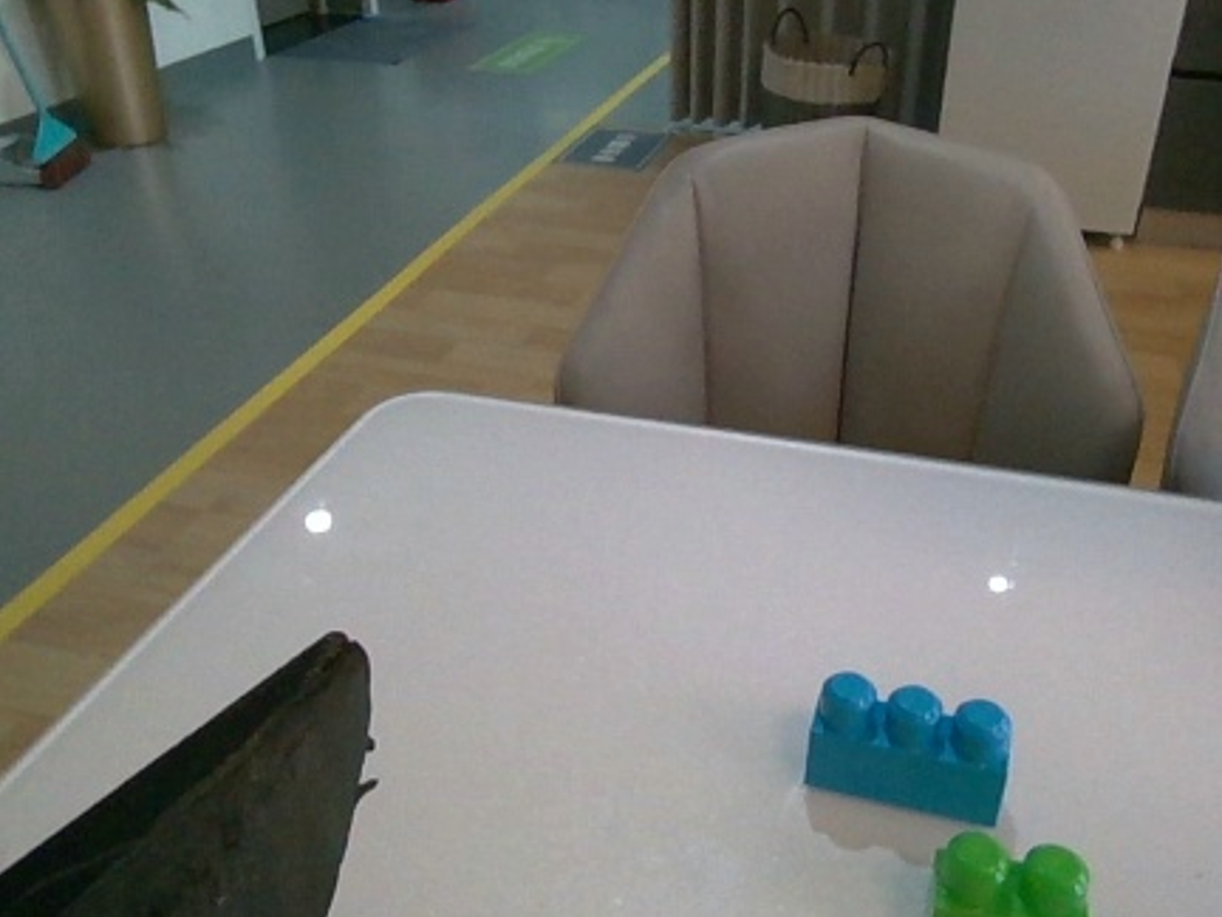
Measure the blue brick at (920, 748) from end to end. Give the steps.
Physical size ~ 9.0 cm
Edge pixels: (814, 726), (1005, 767)
Size in the image = sqrt((1005 - 814)**2 + (767 - 726)**2) = 195 px
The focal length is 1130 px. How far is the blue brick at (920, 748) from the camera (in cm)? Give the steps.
Distance from the camera = focal length * physical size / size in the image = 1130 * 9.0 / 195 = 52.2 cm
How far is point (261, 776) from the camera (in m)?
0.080
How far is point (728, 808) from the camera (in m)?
0.556
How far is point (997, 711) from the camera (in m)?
0.530
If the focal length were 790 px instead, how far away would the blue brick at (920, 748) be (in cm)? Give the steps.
Distance from the camera = focal length * physical size / size in the image = 790 * 9.0 / 195 = 36.5 cm
